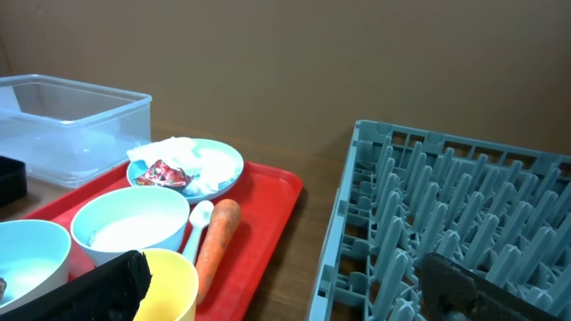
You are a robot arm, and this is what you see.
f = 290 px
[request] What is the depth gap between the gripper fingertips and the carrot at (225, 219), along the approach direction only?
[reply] approx. 216 mm
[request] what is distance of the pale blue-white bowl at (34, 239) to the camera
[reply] approx. 295 mm
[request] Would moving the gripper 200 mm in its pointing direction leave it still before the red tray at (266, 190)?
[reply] yes
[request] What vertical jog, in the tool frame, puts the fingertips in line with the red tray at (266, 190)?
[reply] 175 mm down
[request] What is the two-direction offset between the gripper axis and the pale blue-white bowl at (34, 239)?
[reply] 256 mm to the left, then 126 mm down
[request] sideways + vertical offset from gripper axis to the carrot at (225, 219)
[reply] 71 mm to the left, then 140 mm down
